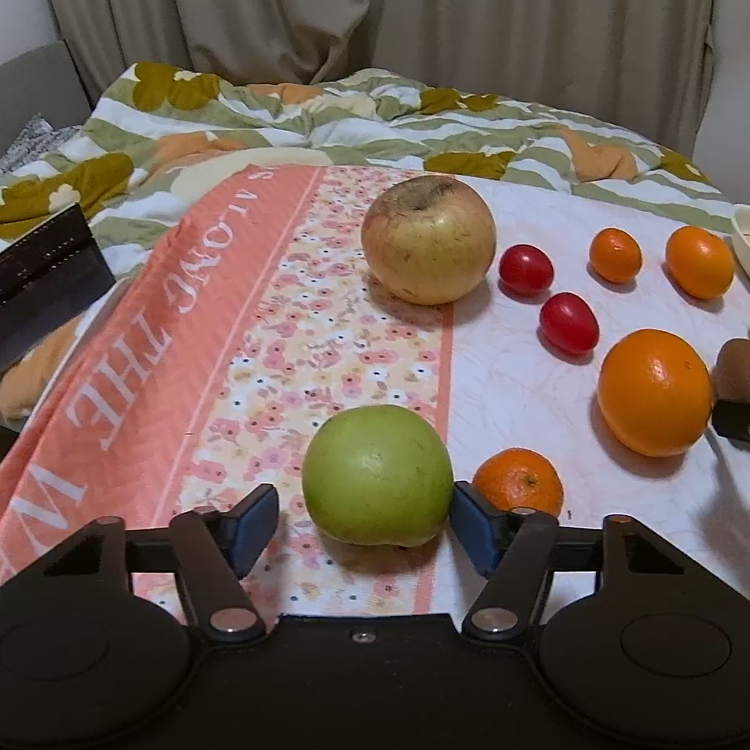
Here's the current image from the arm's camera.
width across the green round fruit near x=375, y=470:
4.8 centimeters
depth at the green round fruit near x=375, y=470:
13.0 centimeters
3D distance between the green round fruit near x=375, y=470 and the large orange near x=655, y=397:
11.9 centimeters
